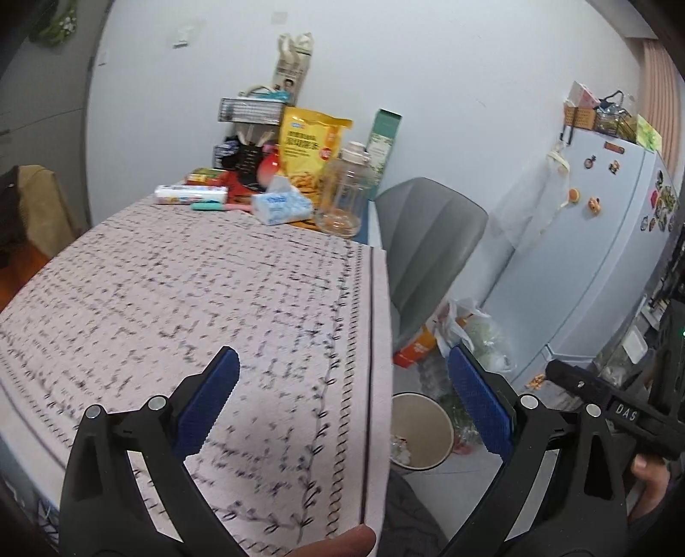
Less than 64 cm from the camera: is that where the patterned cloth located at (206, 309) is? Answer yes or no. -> yes
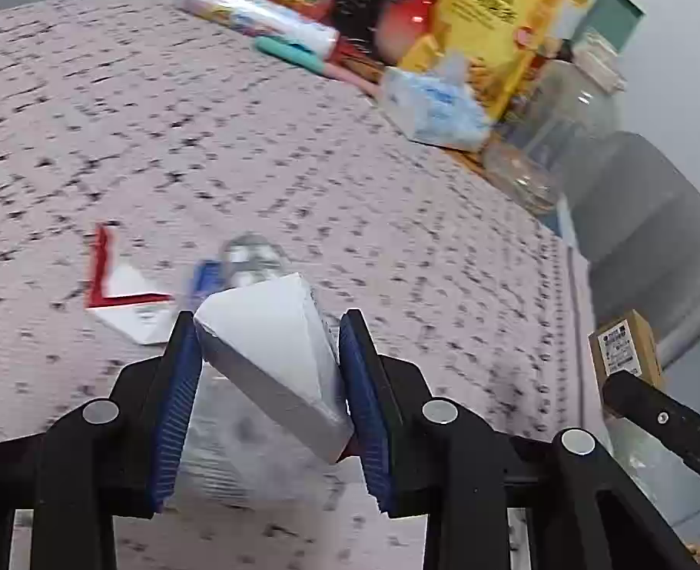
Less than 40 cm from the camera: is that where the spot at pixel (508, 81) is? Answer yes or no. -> no
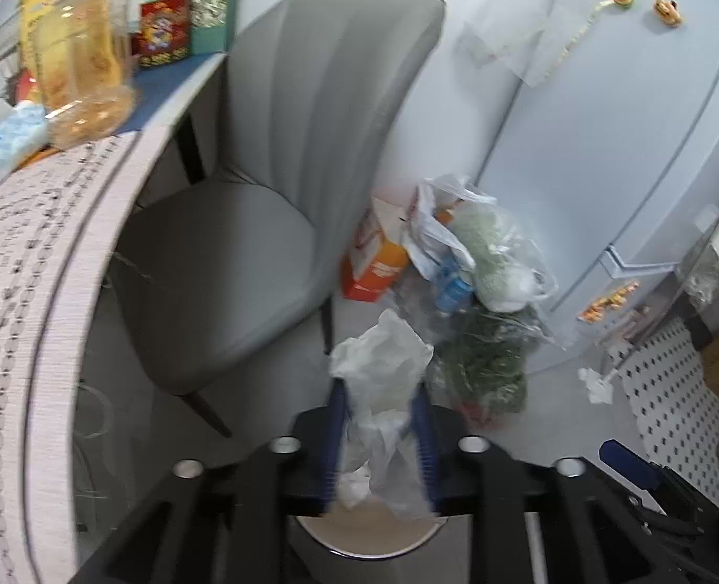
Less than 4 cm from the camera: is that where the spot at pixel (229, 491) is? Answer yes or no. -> no
